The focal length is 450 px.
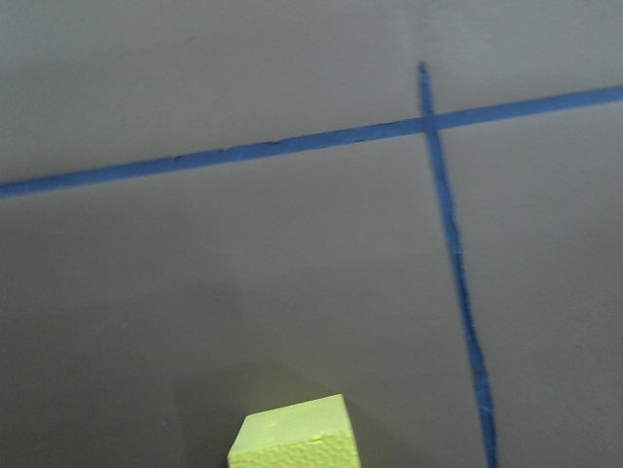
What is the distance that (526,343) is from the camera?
280mm

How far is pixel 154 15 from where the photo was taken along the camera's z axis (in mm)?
298

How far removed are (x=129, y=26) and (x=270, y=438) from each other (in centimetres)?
26.8

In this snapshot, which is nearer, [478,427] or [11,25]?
[478,427]

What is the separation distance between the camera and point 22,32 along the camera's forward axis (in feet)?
0.977

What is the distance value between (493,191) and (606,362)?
0.126m

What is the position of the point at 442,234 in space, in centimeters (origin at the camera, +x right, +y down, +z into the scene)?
(8.2, -0.1, 28.5)

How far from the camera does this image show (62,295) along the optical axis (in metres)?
0.285

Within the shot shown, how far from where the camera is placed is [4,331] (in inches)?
11.16

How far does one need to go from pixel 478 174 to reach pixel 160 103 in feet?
0.687

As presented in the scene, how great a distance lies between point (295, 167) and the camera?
0.290 metres

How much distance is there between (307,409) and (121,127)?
21.1 centimetres

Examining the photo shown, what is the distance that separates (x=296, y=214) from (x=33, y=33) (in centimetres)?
21.2

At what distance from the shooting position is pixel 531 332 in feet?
0.920

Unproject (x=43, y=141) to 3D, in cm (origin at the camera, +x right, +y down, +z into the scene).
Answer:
(-17.4, -6.1, 29.3)

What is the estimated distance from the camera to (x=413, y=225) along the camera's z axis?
286 mm

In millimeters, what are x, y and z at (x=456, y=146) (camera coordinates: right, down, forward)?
(92, -57, 290)

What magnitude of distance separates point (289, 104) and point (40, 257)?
18.6cm

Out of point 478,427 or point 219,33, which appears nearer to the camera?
point 478,427

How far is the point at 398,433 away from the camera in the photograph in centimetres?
27.6
